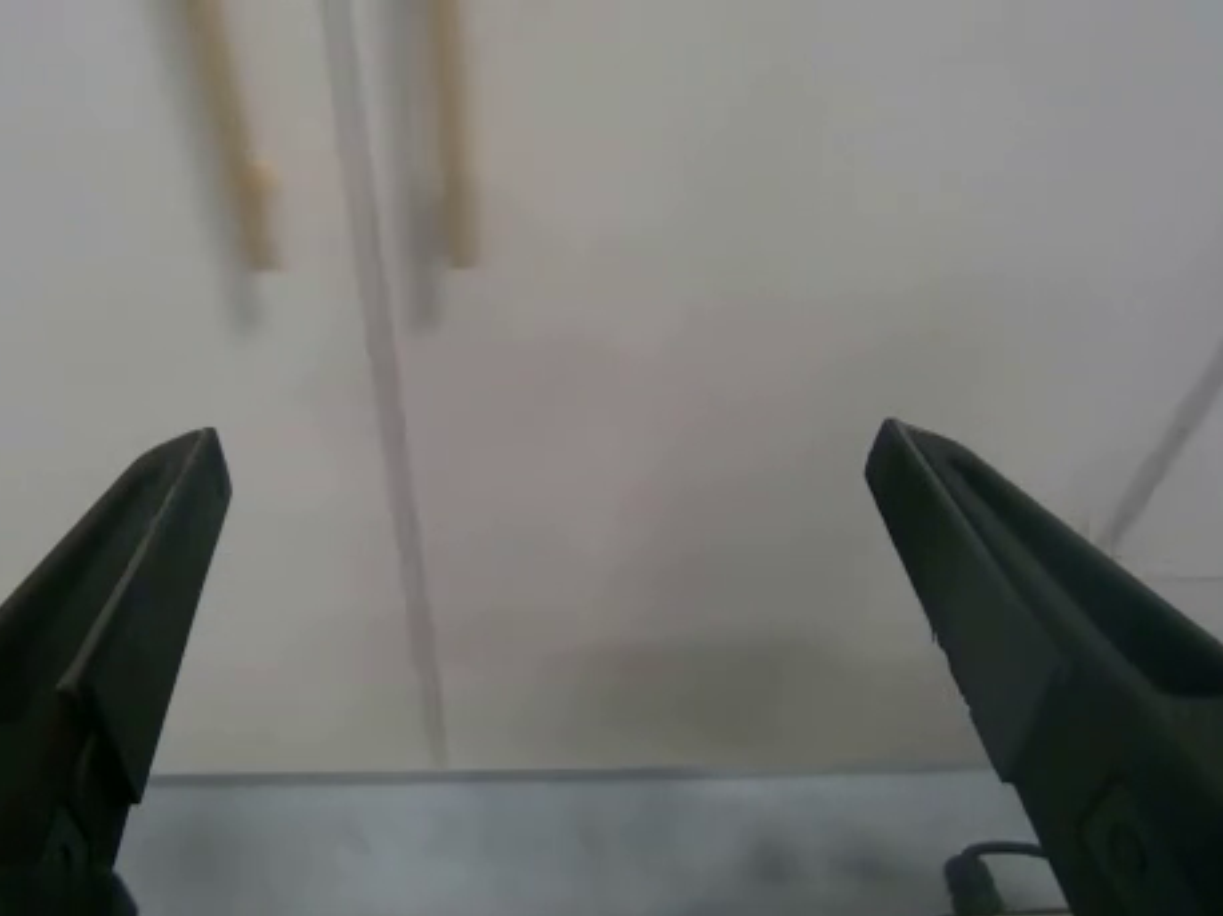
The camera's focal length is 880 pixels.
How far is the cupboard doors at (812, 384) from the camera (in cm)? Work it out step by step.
True span: about 39.6 cm
Edge pixels: (404, 384), (1192, 384)
Span in pixels = 1192 - 404 = 788 px
Distance from the camera = focal length * true span / span in pixels = 880 * 39.6 / 788 = 44.2 cm
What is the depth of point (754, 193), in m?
0.36
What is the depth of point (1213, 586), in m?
0.56
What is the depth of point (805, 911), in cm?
74.0
